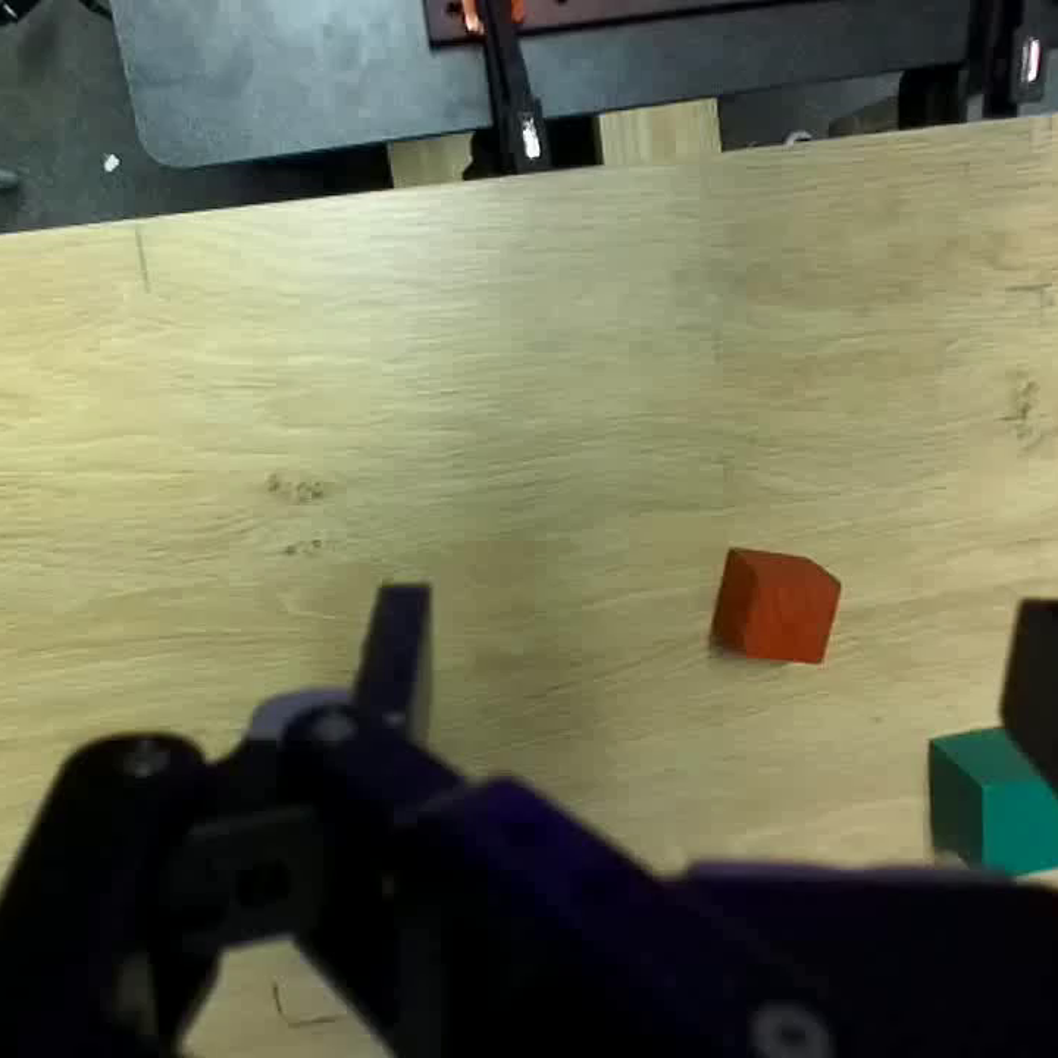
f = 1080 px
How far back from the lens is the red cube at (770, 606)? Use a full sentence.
Measured from the camera, the red cube at (770, 606) is 47.7 centimetres away.
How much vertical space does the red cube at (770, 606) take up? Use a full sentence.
In this pose, the height of the red cube at (770, 606) is 2.8 centimetres.
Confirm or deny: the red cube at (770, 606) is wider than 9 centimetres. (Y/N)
N.
